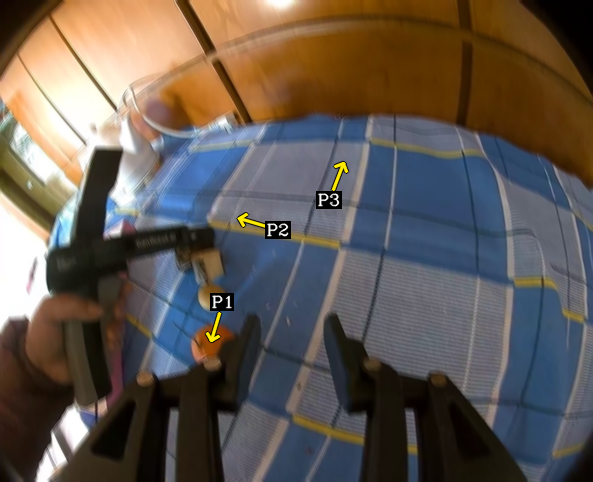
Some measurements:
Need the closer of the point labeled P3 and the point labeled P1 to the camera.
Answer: The point labeled P1.
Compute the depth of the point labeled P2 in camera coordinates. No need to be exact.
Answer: 0.26 m.
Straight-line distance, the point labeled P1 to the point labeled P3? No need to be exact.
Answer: 0.23 m.
